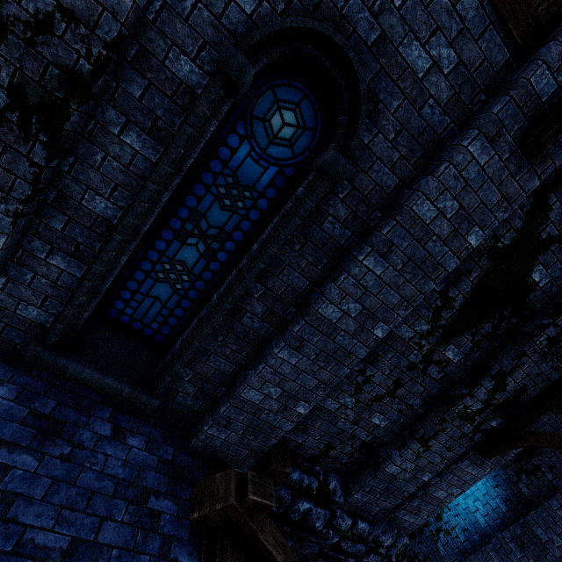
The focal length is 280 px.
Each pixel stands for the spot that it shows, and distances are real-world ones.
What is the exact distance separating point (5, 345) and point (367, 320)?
4216 millimetres

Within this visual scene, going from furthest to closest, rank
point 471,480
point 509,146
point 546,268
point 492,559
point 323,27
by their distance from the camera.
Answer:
point 492,559
point 471,480
point 546,268
point 509,146
point 323,27

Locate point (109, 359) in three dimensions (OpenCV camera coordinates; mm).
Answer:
(-2083, 954, 3410)

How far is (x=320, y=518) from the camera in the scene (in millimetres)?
4516

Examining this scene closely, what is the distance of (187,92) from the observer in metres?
2.54

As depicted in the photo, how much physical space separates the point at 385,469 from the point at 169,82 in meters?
5.91

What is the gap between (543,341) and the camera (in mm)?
3916

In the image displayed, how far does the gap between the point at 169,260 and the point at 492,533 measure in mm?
11294

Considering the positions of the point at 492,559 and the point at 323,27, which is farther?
the point at 492,559

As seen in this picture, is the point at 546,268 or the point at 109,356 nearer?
the point at 109,356

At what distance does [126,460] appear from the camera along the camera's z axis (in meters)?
3.23

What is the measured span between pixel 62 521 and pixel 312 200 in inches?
146

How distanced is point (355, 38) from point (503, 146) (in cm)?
179

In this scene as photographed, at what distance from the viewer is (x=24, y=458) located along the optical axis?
2.66 metres

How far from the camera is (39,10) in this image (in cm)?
201

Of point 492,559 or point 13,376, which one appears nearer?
point 13,376

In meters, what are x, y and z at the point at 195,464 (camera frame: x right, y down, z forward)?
(-1.14, 2.45, 3.75)

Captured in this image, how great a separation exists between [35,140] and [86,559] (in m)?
3.56

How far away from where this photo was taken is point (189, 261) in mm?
3582

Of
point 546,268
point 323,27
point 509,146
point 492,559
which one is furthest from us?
point 492,559

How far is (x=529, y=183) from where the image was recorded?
300 centimetres

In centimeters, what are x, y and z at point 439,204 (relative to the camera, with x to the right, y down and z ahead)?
(167, -81, 296)

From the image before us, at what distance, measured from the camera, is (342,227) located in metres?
3.21
